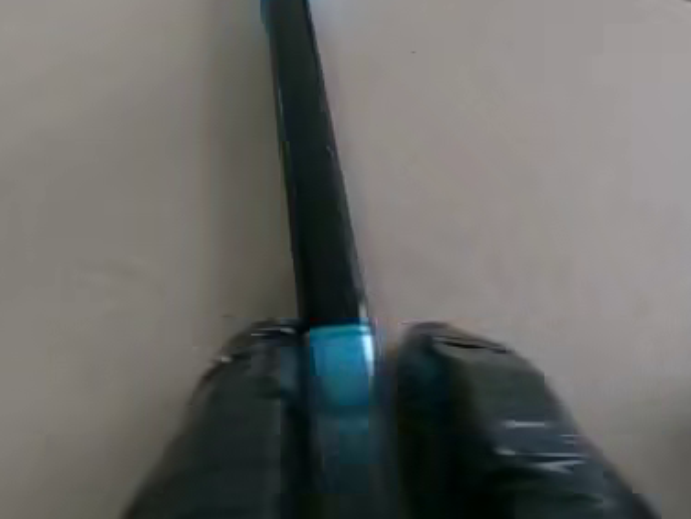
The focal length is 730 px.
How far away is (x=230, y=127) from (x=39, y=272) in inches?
1.67

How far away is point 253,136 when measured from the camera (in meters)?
0.13

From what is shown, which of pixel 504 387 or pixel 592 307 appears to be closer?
pixel 504 387

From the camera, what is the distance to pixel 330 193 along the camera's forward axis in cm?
11.2

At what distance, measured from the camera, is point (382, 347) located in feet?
0.32

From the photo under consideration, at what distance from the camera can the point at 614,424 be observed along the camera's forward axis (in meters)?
0.10

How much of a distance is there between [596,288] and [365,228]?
3.5 cm

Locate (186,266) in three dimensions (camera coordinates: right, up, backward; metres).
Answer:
(-0.025, -0.001, -0.112)

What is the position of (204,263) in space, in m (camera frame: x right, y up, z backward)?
(-0.022, -0.001, -0.113)

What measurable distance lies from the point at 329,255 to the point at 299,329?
0.01 m

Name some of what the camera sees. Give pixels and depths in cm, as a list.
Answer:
- slim black-barrelled marker pen (314, 197): 11.2 cm

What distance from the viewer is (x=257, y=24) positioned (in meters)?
0.15

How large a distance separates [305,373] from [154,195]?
0.161ft

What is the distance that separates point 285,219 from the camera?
0.386 feet

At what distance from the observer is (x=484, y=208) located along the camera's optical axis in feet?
0.39

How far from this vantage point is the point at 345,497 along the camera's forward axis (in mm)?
83

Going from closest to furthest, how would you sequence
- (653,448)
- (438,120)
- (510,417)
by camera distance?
(510,417) → (653,448) → (438,120)

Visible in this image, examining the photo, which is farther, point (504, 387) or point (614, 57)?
point (614, 57)
